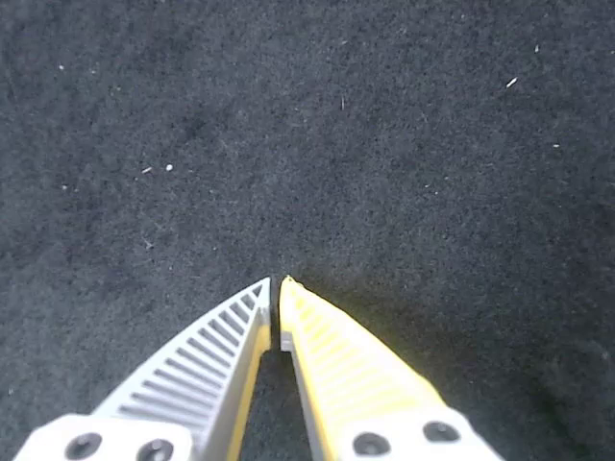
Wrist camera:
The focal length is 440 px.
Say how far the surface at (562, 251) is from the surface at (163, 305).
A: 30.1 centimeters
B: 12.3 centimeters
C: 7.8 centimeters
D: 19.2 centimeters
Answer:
B
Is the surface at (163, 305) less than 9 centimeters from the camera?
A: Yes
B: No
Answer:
B
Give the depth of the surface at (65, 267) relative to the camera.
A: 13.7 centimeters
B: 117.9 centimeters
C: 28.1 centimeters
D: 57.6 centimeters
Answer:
A
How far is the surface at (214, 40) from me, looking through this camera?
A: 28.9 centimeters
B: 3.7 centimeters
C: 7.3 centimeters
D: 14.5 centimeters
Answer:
D
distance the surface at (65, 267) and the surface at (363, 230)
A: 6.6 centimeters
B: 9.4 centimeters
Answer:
B
